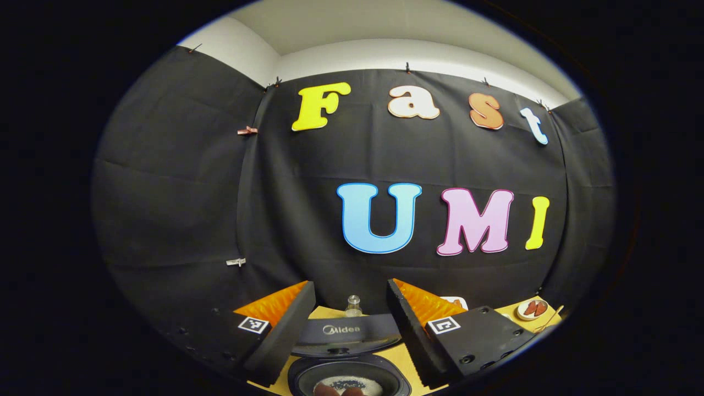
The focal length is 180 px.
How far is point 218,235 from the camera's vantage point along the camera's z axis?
62.1cm

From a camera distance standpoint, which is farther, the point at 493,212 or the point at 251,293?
the point at 251,293

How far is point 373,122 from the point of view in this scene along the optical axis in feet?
2.39

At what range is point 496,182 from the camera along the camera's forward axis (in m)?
0.59

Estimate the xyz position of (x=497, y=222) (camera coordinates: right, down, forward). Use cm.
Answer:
(60.4, 10.1, 57.8)

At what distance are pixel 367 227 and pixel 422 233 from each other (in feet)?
0.73

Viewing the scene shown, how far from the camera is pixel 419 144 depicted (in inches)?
26.76

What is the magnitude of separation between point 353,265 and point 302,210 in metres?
0.35

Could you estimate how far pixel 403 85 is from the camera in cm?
70.8

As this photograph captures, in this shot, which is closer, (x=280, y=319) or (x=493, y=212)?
(x=280, y=319)

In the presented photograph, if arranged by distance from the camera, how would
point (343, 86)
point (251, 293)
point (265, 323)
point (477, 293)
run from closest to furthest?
1. point (265, 323)
2. point (477, 293)
3. point (251, 293)
4. point (343, 86)

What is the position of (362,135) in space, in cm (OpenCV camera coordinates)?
(2.5, -33.4, 73.5)

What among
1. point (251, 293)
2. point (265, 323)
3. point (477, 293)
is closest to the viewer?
point (265, 323)

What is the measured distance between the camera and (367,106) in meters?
0.74

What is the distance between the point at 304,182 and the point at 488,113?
1007 millimetres

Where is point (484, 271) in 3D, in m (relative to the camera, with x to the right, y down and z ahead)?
(0.574, 0.359, 0.582)

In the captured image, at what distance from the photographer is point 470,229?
2.001 ft

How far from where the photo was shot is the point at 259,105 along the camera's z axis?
871mm

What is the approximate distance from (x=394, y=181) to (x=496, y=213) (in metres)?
0.48

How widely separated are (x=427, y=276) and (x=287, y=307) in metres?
0.70

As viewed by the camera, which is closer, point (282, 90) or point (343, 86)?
point (343, 86)

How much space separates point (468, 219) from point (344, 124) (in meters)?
0.73

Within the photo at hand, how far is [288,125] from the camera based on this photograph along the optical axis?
2.694 ft
